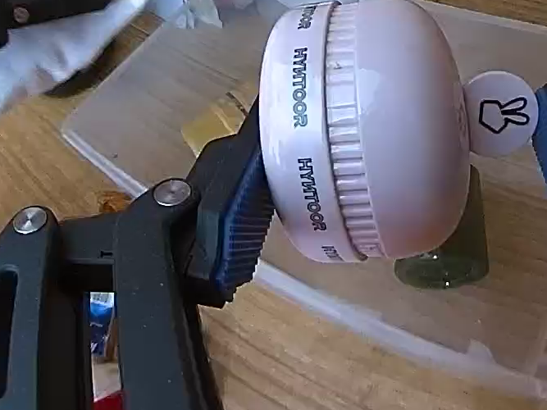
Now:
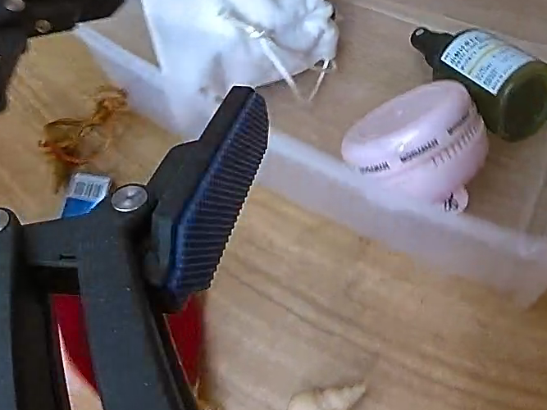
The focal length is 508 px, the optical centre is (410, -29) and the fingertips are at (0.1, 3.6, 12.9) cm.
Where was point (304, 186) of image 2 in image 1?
[316, 295]
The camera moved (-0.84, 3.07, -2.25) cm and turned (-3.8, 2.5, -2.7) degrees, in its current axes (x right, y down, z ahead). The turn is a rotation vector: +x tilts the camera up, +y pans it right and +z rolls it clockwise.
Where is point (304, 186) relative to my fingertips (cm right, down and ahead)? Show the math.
Match in image 1: (316, 295)
Lens distortion: too large to triangulate
Estimated depth ≈ 20.3 cm
Right of the camera ≈ -4.6 cm
Down from the camera ≈ 9.4 cm
From the fingertips = (right, down, depth) - fingertips = (-4.6, 9.4, 20.3) - (0.1, 3.6, 12.9) = (-4.7, 5.8, 7.4) cm
Between the fingers? no
